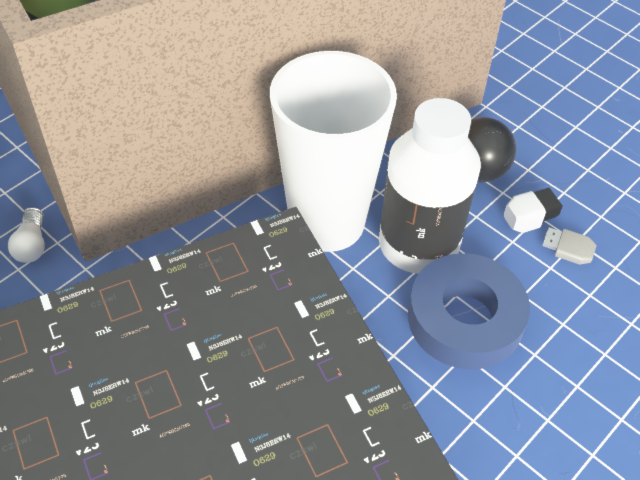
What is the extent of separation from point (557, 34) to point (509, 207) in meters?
0.202

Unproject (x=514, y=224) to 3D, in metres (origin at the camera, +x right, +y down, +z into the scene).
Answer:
(0.123, -0.010, 0.541)

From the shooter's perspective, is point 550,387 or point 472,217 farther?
point 472,217

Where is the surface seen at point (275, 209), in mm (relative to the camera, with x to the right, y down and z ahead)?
(-29, -20, 555)

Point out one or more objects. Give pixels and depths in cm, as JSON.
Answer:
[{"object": "bulb", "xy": [28, 237], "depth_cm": 51.1}, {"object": "ball", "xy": [492, 147], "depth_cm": 54.1}]

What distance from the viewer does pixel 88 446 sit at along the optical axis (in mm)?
397

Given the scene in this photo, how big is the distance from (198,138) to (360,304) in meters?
0.137

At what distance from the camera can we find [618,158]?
590mm

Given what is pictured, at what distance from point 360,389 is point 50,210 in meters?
0.252

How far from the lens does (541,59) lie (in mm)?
651

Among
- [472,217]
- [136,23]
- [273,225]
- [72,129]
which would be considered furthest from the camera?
[472,217]

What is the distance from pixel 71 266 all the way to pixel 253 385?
16.9cm

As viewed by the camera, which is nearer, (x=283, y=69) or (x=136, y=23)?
(x=136, y=23)

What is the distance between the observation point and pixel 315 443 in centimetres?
40.0

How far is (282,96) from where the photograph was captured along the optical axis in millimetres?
478

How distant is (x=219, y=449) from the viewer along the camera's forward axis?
0.398 m

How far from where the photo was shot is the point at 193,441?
400 mm

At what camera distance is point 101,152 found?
467 mm
